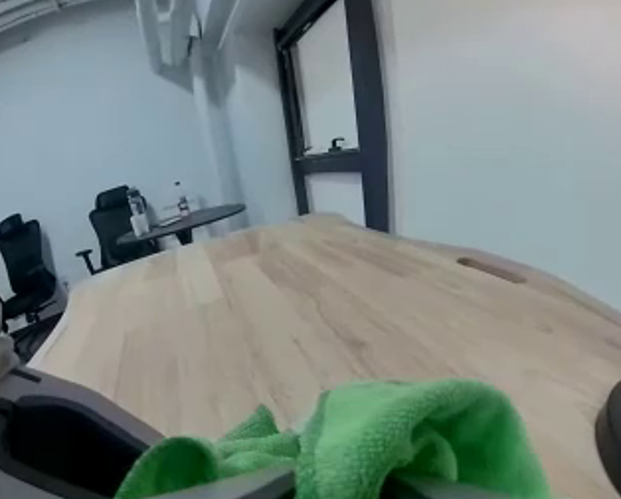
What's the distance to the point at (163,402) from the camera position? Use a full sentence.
The depth of the point at (163,402) is 24 centimeters.
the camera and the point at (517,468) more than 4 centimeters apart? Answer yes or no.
Yes.
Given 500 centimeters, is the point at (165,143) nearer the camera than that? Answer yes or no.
Yes.
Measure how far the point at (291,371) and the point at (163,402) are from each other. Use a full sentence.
Between the point at (291,371) and the point at (163,402), the distance is 12 centimeters.
